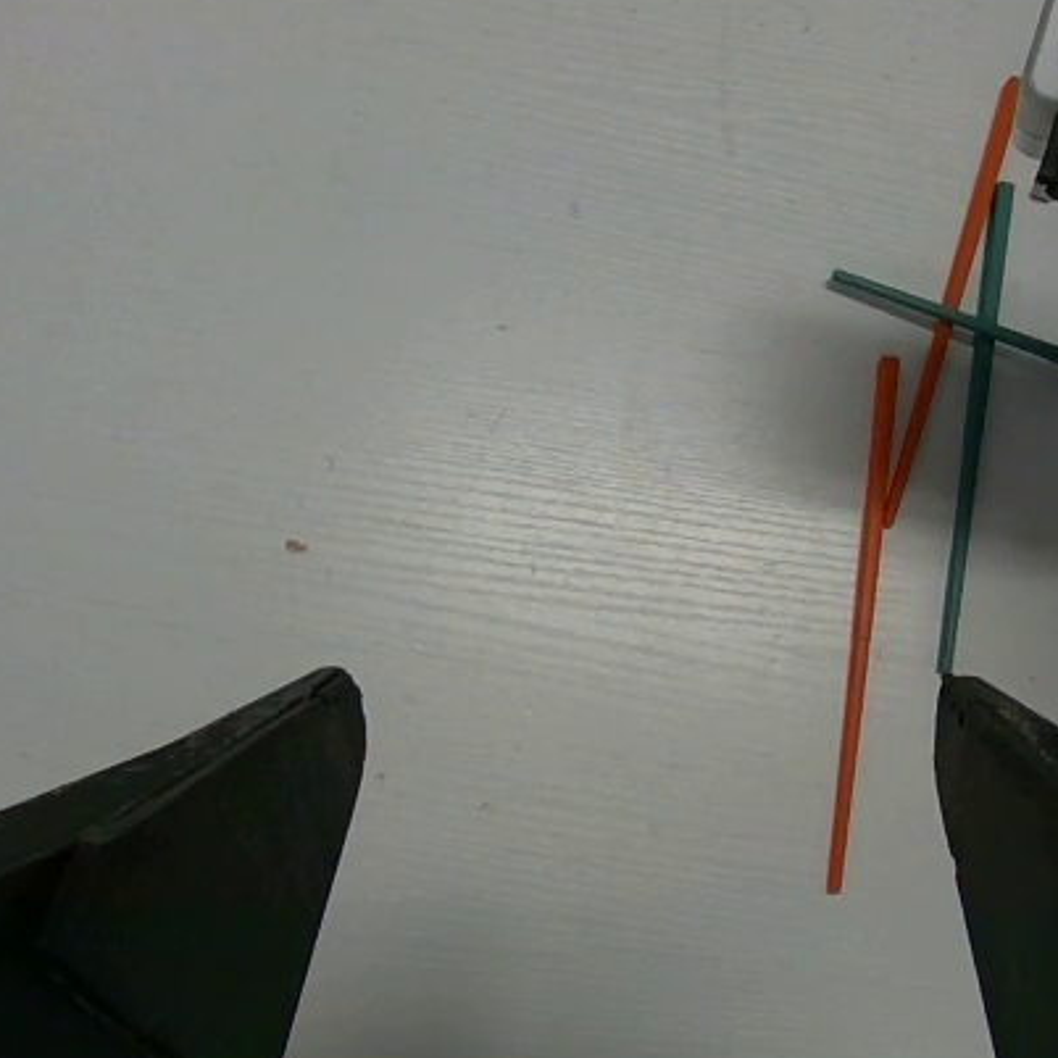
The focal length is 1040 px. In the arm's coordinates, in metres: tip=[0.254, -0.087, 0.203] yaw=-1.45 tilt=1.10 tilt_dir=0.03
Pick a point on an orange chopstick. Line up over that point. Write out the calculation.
Orange chopstick: pixel (914, 438)
Where the gripper would land: (556, 751)
Error right in the picture ≈ 0.123 m
Error up in the picture ≈ 0.112 m
Picture right, in the arm's axes = (cos(yaw), sin(yaw)) = (cos(-1.45), sin(-1.45)) = (0.121, -0.993)
Picture up, in the arm's axes = (-sin(yaw), cos(yaw)) = (0.993, 0.121)
Move = error right × picture right + error up × picture up = 0.123 × (0.121, -0.993) + 0.112 × (0.993, 0.121) = (0.126, -0.109) m
Goal = tip + move = (0.254, -0.087) + (0.126, -0.109) = (0.380, -0.196) m
Distance to move = √(0.126² + (-0.109)²) = 0.167 m
Lined up before moving (within 0.02 m)? 0.167 ≥ 0.02, so no
